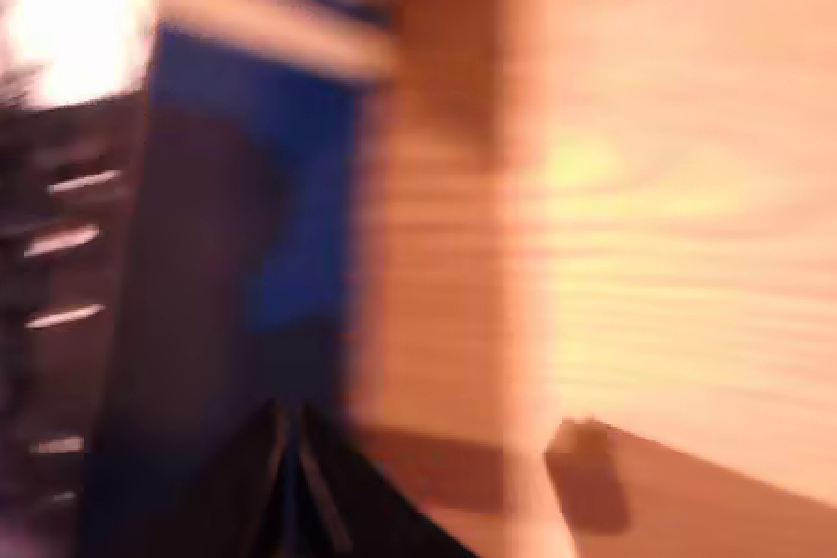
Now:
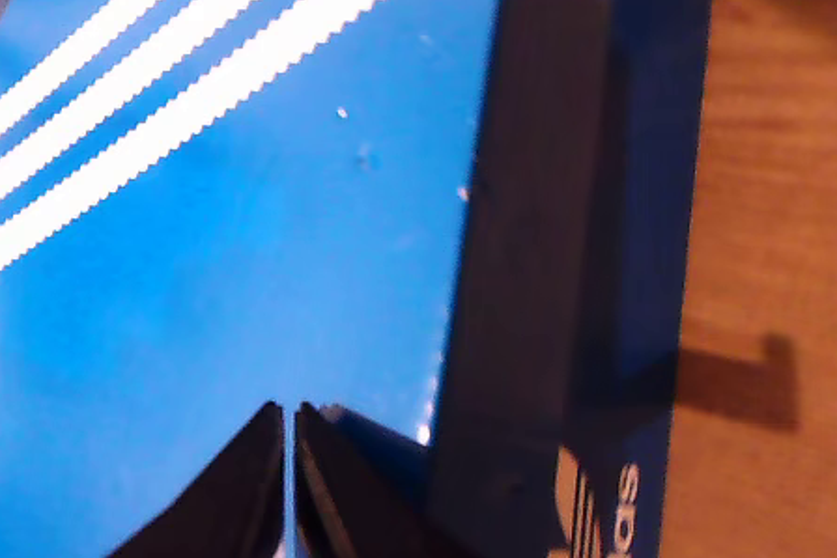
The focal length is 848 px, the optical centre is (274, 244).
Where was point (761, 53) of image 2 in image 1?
[428, 160]
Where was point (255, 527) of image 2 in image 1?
on the gripper
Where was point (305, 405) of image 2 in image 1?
on the gripper
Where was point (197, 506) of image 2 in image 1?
on the gripper
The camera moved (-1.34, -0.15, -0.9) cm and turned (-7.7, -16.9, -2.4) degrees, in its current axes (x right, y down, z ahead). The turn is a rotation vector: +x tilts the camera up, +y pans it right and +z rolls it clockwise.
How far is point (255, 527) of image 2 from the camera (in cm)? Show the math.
Match in image 1: it moves with the camera, so can't triangulate
Depth ≈ 9.3 cm
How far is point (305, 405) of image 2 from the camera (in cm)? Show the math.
Match in image 1: it moves with the camera, so can't triangulate
Depth ≈ 12.7 cm
